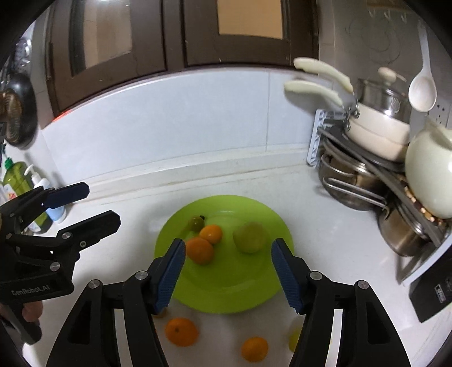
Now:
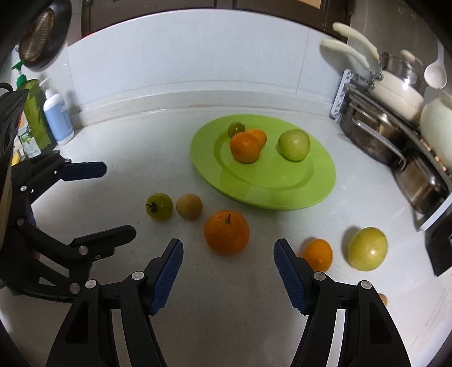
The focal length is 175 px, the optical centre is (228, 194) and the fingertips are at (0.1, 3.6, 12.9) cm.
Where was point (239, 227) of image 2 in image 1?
[185, 339]
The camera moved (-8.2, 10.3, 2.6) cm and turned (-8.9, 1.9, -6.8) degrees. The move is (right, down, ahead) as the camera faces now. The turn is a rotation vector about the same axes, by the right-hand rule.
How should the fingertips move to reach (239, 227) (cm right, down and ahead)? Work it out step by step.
In image 1: (185, 339)
Lens distortion: too large to triangulate
Depth ≈ 14.5 cm
Right of the camera = (x - centre x) · depth / focal length = (239 - 228) · 14.5 / 175 = 0.9 cm
Down from the camera = (y - centre y) · depth / focal length = (227 - 194) · 14.5 / 175 = 2.7 cm
Offset = (right, down, depth) - fingertips = (0.9, 2.7, 14.5) - (0.1, 3.6, 12.9) = (0.8, -0.9, 1.6) cm
Would the fingertips close on that exact spot? no
